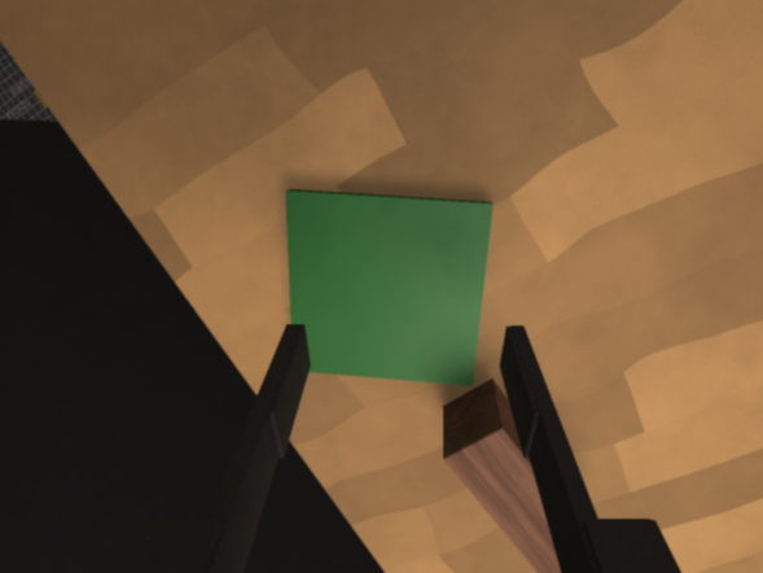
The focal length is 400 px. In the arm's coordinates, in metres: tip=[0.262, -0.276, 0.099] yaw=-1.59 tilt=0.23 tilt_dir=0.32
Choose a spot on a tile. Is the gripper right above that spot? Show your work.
Tile: at (387, 283)
Spot straight below the gripper: (412, 303)
Gap right in the image ~ -0.011 m
Gap up in the image ~ 0.009 m
Image right, in the arm's axes = (cos(yaw), sin(yaw)) = (cos(-1.59), sin(-1.59)) = (-0.019, -1.000)
Image up, in the arm's axes = (-sin(yaw), cos(yaw)) = (1.000, -0.019)
Move = gap right * image right + gap up * image up = -0.011 * (-0.019, -1.000) + 0.009 * (1.000, -0.019) = (0.009, 0.011) m
Goal = tip + move = (0.262, -0.276) + (0.009, 0.011) = (0.271, -0.265) m
Length of the move = sqrt(0.009**2 + 0.011**2) = 0.014 m
Lined up (within 0.02 m)? 0.014 < 0.02, so yes
